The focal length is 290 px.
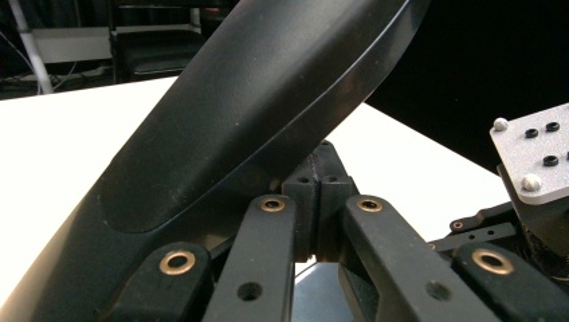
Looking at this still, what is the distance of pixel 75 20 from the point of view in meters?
1.559

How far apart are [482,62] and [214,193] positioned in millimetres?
1013

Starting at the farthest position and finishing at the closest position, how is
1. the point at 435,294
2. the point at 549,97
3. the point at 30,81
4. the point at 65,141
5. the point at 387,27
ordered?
the point at 30,81, the point at 549,97, the point at 65,141, the point at 387,27, the point at 435,294

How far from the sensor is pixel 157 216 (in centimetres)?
7.6

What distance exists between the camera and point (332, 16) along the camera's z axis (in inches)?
2.85

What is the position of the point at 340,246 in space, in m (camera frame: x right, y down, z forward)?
(0.016, 0.024, 0.083)

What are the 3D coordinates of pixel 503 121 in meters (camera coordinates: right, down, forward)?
(0.101, -0.018, 0.133)

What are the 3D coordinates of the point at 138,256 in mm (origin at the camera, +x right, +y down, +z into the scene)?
(-39, 25, 77)

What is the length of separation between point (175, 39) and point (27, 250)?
1.230 m

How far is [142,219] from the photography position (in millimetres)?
78

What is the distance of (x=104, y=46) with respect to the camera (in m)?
1.429

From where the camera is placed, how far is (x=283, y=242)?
6.1cm

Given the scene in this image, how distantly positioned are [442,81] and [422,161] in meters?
0.716

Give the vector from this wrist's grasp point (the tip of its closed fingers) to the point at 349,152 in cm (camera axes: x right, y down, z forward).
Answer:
(7.2, -1.3, 25.5)

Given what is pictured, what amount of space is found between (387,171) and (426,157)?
0.075 metres

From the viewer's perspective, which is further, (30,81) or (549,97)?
(30,81)

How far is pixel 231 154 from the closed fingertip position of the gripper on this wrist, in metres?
0.043

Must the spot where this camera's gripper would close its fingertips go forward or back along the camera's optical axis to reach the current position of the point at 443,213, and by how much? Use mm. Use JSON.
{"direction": "forward", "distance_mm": 188}

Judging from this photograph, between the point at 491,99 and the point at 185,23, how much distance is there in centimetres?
154.6

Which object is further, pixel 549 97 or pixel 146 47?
pixel 146 47

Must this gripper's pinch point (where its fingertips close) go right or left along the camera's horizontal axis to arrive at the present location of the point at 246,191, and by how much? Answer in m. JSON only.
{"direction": "left", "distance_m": 0.021}

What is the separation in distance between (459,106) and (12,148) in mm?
1062

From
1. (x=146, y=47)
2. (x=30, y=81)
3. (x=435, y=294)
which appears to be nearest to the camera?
(x=435, y=294)

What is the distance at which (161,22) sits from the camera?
1674mm

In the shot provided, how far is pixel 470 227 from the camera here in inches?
6.94

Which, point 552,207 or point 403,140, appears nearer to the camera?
point 552,207

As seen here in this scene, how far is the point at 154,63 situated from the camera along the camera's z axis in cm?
106.5
